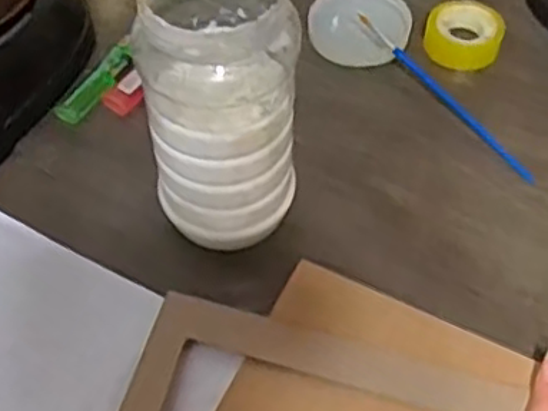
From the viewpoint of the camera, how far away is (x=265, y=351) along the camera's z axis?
43.4 centimetres

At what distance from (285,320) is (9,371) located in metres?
0.150

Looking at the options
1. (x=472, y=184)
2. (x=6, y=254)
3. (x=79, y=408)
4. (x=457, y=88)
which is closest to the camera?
(x=79, y=408)

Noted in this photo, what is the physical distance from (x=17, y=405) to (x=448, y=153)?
29.8cm

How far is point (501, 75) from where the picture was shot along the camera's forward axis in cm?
56.4

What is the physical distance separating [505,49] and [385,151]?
0.131 m

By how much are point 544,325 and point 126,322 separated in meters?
0.223

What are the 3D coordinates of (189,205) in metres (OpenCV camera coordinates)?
(-0.045, 0.000, 0.431)

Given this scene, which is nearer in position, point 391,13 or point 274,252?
point 274,252

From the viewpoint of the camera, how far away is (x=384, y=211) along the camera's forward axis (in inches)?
19.63

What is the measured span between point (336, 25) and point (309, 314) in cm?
23.1

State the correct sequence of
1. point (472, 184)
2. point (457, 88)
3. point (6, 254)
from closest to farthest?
point (6, 254) → point (472, 184) → point (457, 88)

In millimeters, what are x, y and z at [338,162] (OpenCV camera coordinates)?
(40, -27, 515)

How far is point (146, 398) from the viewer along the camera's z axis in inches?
16.23

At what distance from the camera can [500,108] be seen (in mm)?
542

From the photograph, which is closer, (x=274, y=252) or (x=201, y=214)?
(x=201, y=214)

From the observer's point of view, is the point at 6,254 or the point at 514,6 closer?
the point at 6,254

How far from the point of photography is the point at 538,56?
0.571m

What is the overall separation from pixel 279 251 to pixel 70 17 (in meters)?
0.218

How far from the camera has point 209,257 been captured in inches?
18.95

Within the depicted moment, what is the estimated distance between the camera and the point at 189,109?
1.259ft

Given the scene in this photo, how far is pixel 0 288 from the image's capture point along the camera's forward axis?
44.2 centimetres

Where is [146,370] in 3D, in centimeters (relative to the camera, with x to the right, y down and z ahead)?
(-6.6, 8.5, 42.0)
